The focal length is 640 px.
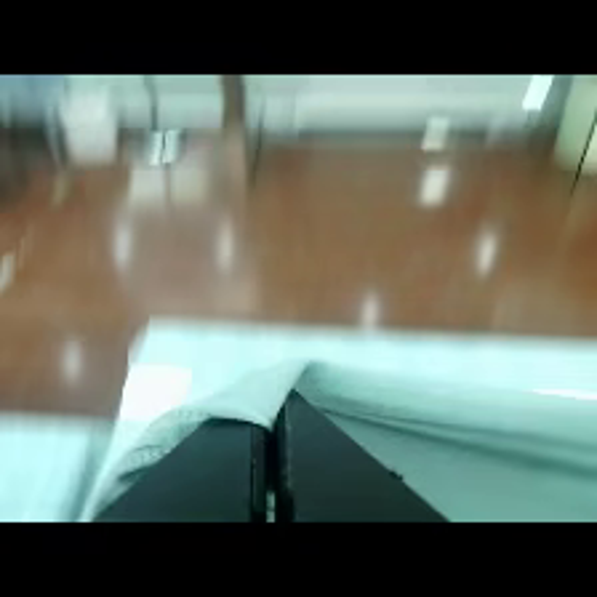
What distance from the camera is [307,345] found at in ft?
2.910

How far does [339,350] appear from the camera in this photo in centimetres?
87.5
